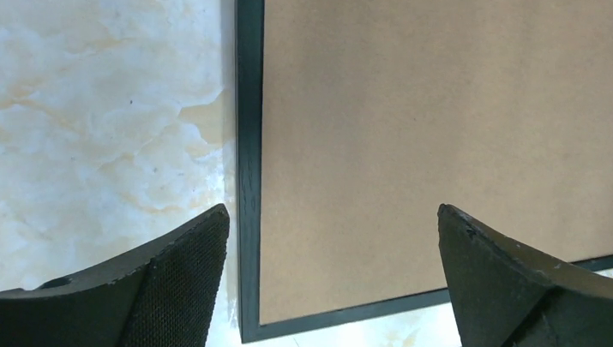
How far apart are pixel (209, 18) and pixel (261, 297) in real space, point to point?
0.182 meters.
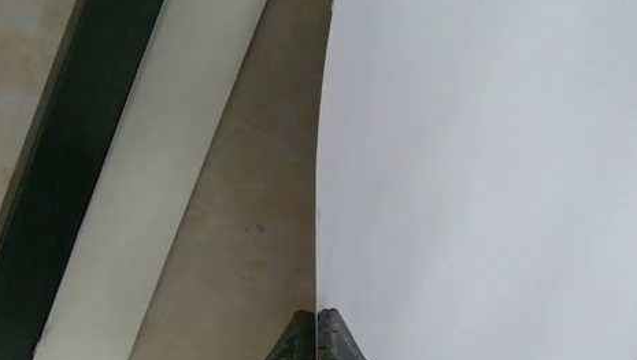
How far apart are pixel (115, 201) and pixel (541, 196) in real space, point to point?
0.160 meters.
